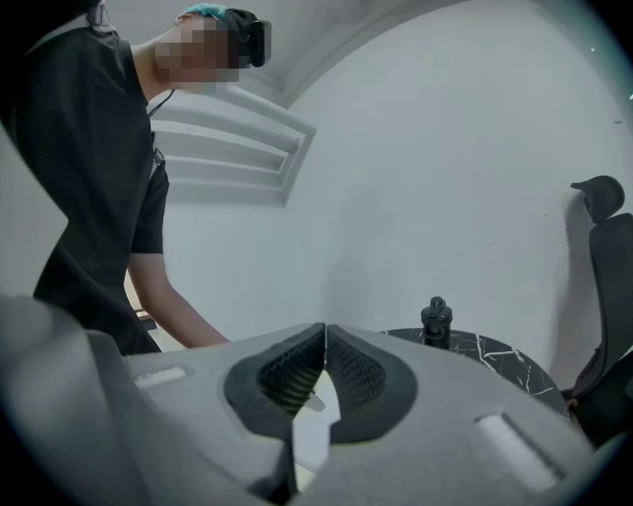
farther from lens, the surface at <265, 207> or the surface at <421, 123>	the surface at <265, 207>
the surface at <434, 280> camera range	62.3 centimeters
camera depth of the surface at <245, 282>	107.9 centimeters
